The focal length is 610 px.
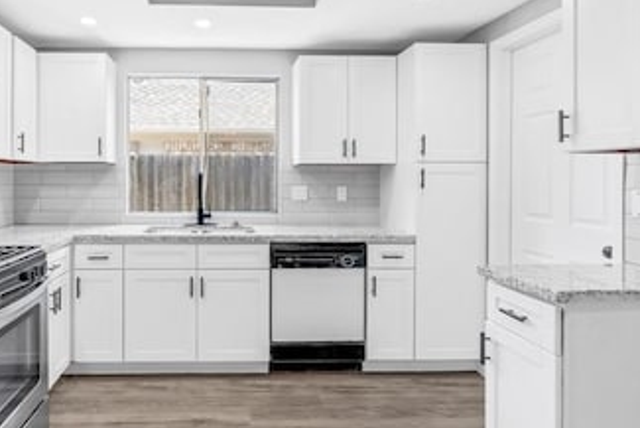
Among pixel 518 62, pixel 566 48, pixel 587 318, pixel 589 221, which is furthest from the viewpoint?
pixel 518 62

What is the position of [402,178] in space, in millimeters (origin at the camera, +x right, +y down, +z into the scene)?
(533, -241, 4217)

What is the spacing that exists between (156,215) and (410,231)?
1.86 meters

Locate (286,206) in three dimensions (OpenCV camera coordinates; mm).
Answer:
(-274, -61, 4611)

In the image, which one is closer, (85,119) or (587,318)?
(587,318)

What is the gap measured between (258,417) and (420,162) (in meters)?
1.87

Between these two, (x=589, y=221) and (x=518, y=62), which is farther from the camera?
(x=518, y=62)

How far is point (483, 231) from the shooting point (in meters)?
4.08

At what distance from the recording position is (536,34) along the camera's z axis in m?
3.54

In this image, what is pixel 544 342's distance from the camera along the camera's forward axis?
7.09 feet

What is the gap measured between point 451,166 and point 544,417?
83.2 inches

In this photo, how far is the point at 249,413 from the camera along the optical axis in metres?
3.26

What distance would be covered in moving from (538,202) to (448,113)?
80 centimetres

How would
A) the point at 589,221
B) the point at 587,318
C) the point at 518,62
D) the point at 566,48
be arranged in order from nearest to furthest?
1. the point at 587,318
2. the point at 566,48
3. the point at 589,221
4. the point at 518,62

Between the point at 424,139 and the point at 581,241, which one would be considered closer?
the point at 581,241

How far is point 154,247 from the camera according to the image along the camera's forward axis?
12.3ft

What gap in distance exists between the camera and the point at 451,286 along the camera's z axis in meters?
4.07

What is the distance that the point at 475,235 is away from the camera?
4071 mm

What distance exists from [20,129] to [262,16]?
1.63 m

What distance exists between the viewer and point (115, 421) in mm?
3056

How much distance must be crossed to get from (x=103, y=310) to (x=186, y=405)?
0.84 m

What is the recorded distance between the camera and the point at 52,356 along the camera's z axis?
3261mm

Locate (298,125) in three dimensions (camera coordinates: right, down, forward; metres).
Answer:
(-0.17, -0.62, 4.29)
